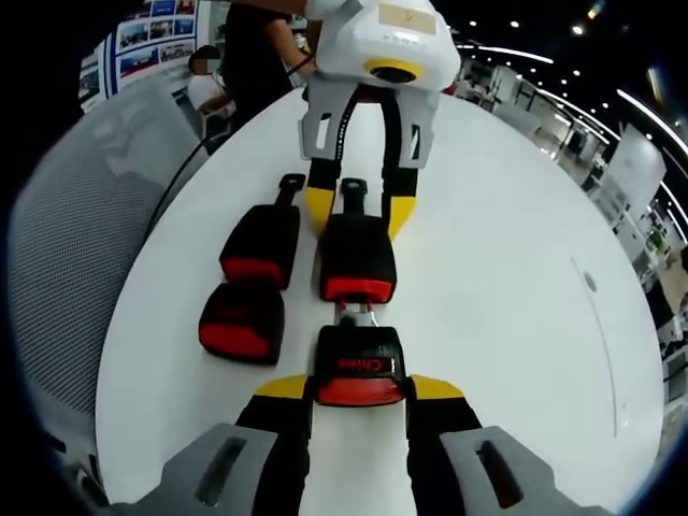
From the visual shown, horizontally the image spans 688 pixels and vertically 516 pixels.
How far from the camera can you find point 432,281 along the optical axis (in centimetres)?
18.7

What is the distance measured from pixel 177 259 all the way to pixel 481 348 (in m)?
0.279

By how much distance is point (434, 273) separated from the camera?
0.192 m

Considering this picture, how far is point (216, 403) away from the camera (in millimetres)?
110

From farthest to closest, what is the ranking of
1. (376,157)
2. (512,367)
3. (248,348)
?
(376,157) → (512,367) → (248,348)

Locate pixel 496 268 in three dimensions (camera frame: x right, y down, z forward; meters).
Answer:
(0.152, 0.002, 0.206)

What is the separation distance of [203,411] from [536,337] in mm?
287

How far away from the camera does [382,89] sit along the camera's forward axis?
0.420 ft

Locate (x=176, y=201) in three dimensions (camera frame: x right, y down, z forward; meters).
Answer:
(-0.224, -0.083, 0.220)

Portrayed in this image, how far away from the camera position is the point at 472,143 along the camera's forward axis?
17.20 inches

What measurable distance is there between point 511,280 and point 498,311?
0.163 ft

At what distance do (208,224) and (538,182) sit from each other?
0.660 metres

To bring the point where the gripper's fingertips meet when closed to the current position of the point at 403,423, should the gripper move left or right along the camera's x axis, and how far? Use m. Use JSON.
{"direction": "right", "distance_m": 0.029}

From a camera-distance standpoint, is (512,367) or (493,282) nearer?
(512,367)

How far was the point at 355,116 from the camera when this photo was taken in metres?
0.433

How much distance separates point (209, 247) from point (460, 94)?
548.5cm

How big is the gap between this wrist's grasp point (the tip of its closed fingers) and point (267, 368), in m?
0.060

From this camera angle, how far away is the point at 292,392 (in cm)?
8.3

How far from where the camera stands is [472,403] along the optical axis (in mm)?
127

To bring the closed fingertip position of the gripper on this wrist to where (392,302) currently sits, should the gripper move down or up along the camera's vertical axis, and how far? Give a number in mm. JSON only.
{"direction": "up", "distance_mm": 34}

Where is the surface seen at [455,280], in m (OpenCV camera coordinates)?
(0.093, 0.013, 0.191)

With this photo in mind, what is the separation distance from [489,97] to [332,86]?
5476mm

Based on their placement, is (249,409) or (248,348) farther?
(248,348)

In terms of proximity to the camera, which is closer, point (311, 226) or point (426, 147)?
point (426, 147)

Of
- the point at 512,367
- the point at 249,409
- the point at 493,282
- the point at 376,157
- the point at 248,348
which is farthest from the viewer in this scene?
the point at 376,157

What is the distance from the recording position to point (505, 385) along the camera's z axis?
0.134 meters

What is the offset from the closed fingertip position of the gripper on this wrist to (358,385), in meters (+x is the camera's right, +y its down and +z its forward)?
(-0.001, 0.000, -0.019)
